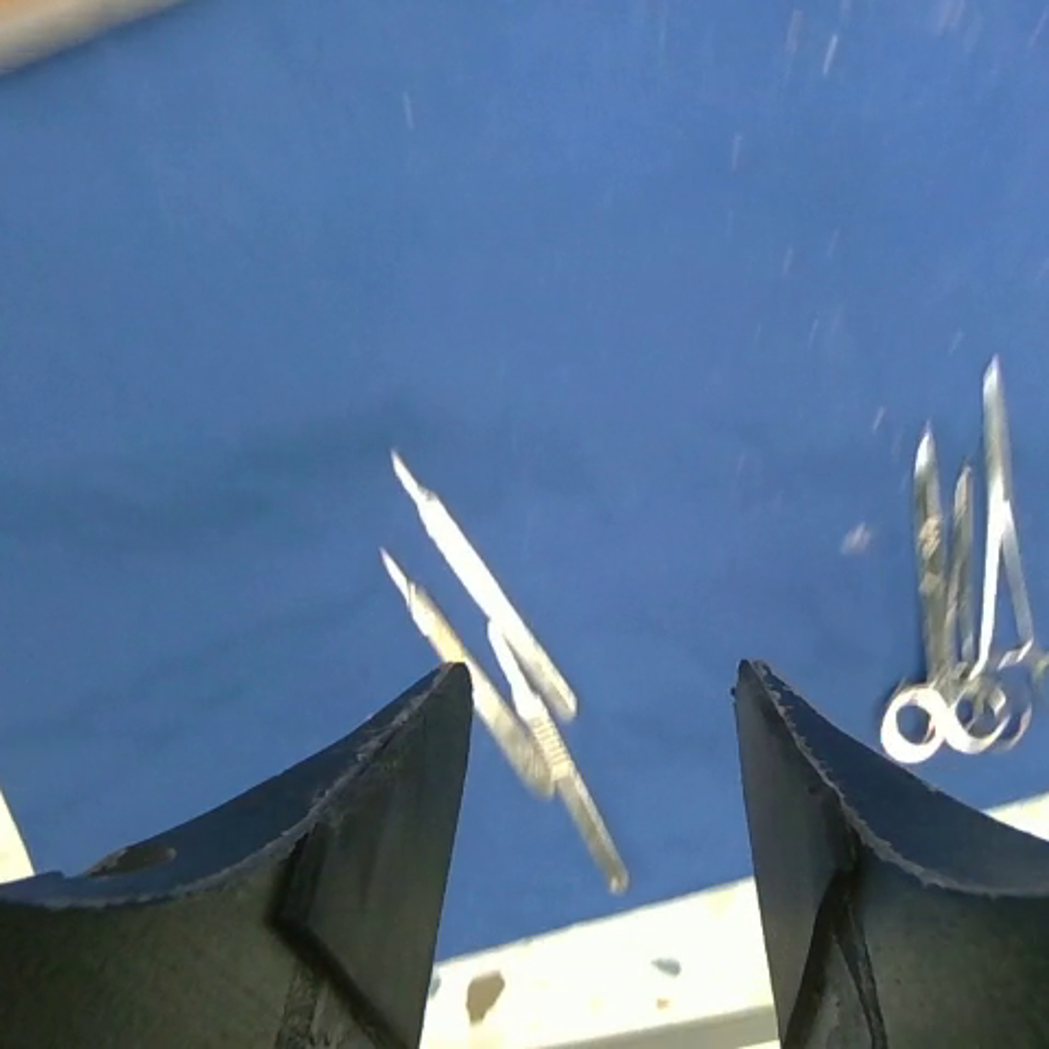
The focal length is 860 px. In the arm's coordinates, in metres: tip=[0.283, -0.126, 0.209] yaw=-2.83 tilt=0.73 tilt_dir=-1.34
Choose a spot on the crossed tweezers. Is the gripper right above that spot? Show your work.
Crossed tweezers: at (523, 726)
Where the gripper would land: (586, 536)
Offset right in the picture ≈ -0.026 m
Offset up in the picture ≈ -0.079 m
Picture right, in the arm's axes = (cos(yaw), sin(yaw)) = (cos(-2.83), sin(-2.83)) = (-0.952, -0.307)
Picture up, in the arm's axes = (-sin(yaw), cos(yaw)) = (0.307, -0.952)
Move = offset right * picture right + offset up * picture up = -0.026 * (-0.952, -0.307) + (-0.079) * (0.307, -0.952) = (0.000, 0.083) m
Target = tip + move = (0.283, -0.126) + (0.000, 0.083) = (0.283, -0.043) m
Length of the move = sqrt(0.000^2 + 0.083^2) = 0.083 m
Lined up (within 0.02 m)? 0.083 >= 0.02, so no
